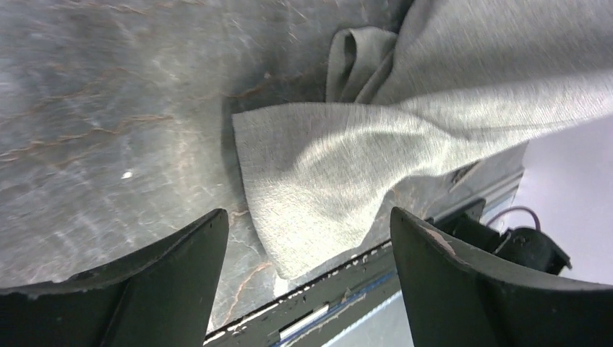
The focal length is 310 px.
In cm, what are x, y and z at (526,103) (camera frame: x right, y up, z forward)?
(12.5, 4.2, 18.0)

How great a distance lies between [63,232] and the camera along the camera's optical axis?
167mm

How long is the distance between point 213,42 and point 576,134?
0.726 m

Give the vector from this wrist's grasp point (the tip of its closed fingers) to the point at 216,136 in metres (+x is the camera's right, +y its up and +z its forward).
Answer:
(-0.060, 0.043, 0.053)

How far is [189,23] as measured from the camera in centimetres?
16.8

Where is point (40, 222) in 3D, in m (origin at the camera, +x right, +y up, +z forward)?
(-0.139, -0.024, 0.159)

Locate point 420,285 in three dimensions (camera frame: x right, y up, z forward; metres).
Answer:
(0.038, -0.038, 0.107)

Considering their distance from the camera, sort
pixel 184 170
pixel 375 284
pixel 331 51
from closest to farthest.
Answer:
pixel 184 170, pixel 331 51, pixel 375 284

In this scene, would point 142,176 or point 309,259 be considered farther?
point 309,259

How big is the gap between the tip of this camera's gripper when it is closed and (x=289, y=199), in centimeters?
6.6

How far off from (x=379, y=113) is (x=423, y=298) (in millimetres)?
101

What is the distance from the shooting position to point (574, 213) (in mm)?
653

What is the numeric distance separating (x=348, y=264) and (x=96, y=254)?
25.8 centimetres

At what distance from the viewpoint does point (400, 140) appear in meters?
0.183

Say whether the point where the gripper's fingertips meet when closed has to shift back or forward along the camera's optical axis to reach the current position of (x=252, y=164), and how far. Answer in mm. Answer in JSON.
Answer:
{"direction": "forward", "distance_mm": 55}

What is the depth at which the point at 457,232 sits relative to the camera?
1.652 feet

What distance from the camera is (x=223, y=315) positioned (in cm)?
26.9

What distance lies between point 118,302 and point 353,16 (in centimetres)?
23.7

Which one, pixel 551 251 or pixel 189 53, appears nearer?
pixel 189 53

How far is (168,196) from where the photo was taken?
0.646ft

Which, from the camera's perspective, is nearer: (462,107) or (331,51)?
(462,107)

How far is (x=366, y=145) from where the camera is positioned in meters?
0.186

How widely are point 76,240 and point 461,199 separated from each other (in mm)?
519

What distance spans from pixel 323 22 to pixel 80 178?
0.589 feet

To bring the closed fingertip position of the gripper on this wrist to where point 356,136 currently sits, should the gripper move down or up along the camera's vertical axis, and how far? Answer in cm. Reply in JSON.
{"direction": "up", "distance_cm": 4.1}

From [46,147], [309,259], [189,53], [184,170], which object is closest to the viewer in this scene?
[46,147]

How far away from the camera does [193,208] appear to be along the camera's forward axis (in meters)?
0.212
